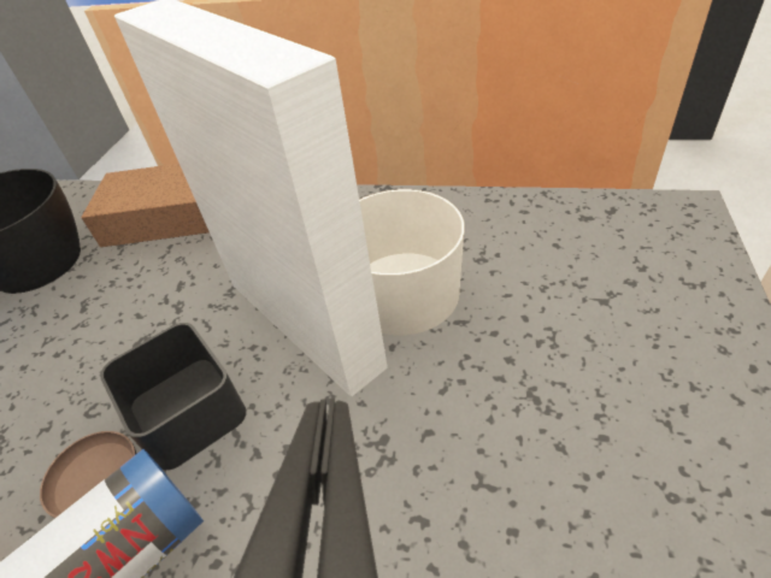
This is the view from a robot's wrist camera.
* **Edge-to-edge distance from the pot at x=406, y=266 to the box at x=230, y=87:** 0.5 inches
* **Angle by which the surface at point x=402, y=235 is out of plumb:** 3°
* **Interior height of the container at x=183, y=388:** 1.7 inches
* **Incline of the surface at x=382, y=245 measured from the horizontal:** 87°
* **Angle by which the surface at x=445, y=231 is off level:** 87°
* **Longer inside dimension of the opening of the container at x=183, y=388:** 2.9 inches
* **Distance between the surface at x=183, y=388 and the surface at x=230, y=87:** 9.6 inches
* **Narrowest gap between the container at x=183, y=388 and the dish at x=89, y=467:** 0.2 inches
